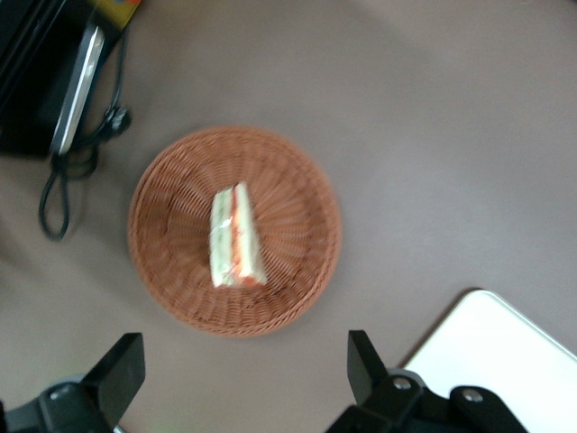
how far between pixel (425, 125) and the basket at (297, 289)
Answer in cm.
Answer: 30.4
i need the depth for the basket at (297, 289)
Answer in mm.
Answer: 507
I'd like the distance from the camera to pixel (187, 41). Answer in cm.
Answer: 51.3
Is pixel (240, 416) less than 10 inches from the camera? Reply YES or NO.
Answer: NO
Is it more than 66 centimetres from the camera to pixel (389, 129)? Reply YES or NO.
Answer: NO
